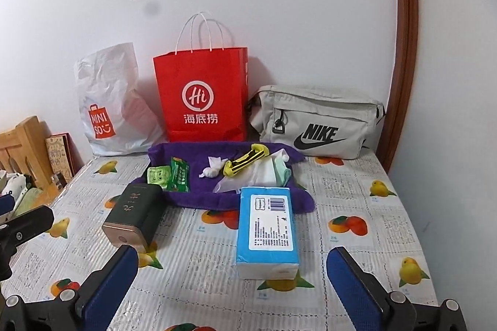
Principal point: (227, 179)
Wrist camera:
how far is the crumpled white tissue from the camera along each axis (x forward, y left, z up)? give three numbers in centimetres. 52.3, 4.8, 3.4
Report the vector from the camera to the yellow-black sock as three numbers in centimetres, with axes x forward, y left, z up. 47.5, -3.0, 5.2
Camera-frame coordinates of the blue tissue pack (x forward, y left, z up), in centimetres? 33.2, -5.1, -7.2
